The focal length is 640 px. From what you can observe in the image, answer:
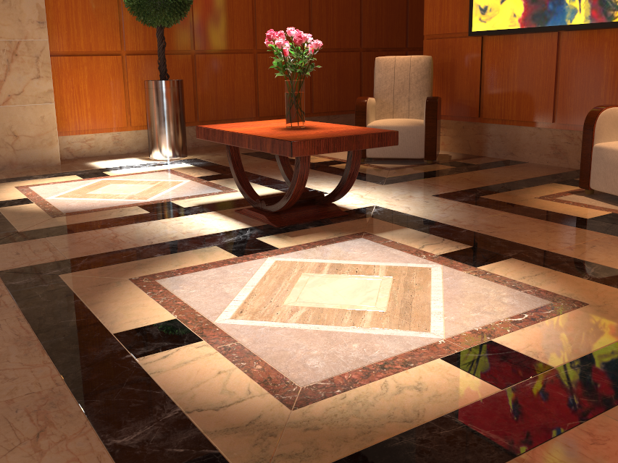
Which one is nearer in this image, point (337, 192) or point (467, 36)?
point (337, 192)

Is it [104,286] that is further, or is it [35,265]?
[35,265]

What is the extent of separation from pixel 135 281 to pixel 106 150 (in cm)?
435

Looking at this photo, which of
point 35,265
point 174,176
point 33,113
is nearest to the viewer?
point 35,265

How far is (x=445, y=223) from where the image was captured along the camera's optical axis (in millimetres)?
3730

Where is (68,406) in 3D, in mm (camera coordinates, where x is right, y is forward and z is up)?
(-673, 1797, -489)

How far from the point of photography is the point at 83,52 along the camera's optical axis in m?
6.42

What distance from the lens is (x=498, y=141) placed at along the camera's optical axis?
6.04 m

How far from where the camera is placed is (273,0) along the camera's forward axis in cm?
749

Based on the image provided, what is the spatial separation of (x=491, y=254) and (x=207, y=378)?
5.61 ft

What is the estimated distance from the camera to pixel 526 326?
2.30 m

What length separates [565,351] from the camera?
6.90 feet

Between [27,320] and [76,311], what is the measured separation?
0.18m

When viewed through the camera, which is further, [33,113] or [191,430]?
[33,113]

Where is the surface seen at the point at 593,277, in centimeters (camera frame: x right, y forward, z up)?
(121, 279, -19)

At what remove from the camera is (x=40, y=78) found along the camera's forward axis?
593cm

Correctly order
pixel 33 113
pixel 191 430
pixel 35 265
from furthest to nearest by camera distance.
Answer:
pixel 33 113, pixel 35 265, pixel 191 430

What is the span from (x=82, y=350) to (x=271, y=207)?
182cm

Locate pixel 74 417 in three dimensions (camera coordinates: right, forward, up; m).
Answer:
(-0.64, 1.74, -0.50)

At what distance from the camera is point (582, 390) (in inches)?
73.5

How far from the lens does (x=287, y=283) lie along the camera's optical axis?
109 inches

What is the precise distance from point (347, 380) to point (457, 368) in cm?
35

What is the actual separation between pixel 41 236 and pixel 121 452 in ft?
7.53
